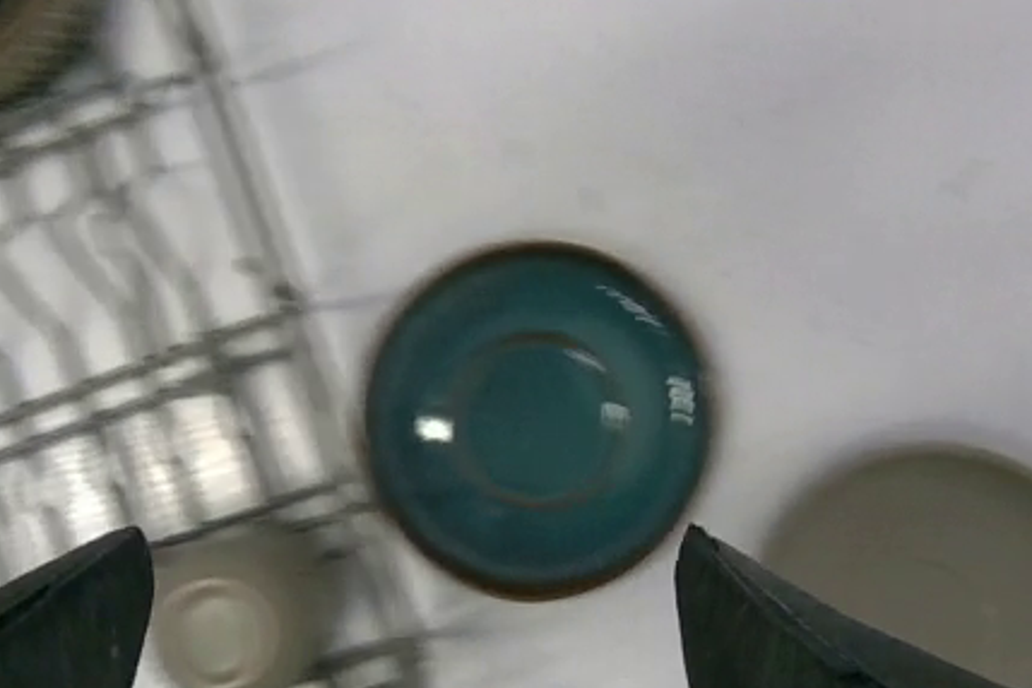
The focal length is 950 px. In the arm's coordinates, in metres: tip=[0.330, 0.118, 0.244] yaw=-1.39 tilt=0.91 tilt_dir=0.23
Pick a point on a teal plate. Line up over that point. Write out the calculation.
Teal plate: pixel (537, 414)
Spot straight below the gripper: (477, 505)
Offset right in the picture ≈ 0.024 m
Offset up in the picture ≈ 0.035 m
Picture right, in the arm's axes = (cos(yaw), sin(yaw)) = (cos(-1.39), sin(-1.39)) = (0.180, -0.984)
Picture up, in the arm's axes = (-sin(yaw), cos(yaw)) = (0.984, 0.180)
Move = offset right * picture right + offset up * picture up = 0.024 * (0.180, -0.984) + 0.035 * (0.984, 0.180) = (0.039, -0.017) m
Target = tip + move = (0.330, 0.118) + (0.039, -0.017) = (0.369, 0.101) m
Length of the move = sqrt(0.039^2 + (-0.017)^2) = 0.043 m
Lined up already (within 0.02 m)? 0.043 >= 0.02, so no
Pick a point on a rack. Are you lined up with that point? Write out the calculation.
Rack: pixel (15, 330)
Spot straight below the gripper: (477, 505)
Offset right in the picture ≈ -0.194 m
Offset up in the picture ≈ 0.073 m
Picture right, in the arm's axes = (cos(yaw), sin(yaw)) = (cos(-1.39), sin(-1.39)) = (0.180, -0.984)
Picture up, in the arm's axes = (-sin(yaw), cos(yaw)) = (0.984, 0.180)
Move = offset right * picture right + offset up * picture up = -0.194 * (0.180, -0.984) + 0.073 * (0.984, 0.180) = (0.037, 0.204) m
Target = tip + move = (0.330, 0.118) + (0.037, 0.204) = (0.367, 0.322) m
Length of the move = sqrt(0.037^2 + 0.204^2) = 0.207 m
Lined up (within 0.02 m)? 0.207 >= 0.02, so no
